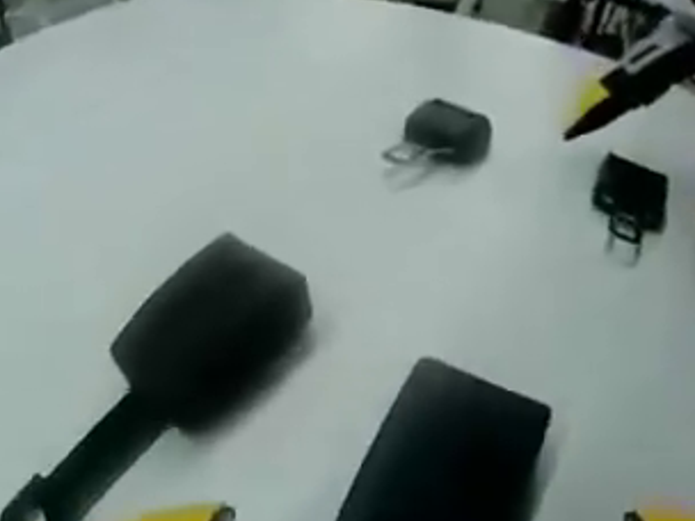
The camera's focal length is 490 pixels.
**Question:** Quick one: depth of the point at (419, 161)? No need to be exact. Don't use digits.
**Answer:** thirty-two centimetres

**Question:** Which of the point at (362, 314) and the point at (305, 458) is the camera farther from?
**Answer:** the point at (362, 314)

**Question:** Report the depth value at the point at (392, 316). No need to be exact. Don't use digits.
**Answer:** twenty-one centimetres

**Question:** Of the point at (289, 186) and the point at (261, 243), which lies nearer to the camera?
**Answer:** the point at (261, 243)

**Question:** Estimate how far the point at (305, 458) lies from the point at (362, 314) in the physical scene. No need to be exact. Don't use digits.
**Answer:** seven centimetres

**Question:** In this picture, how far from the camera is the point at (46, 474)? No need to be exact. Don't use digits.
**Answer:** fifteen centimetres

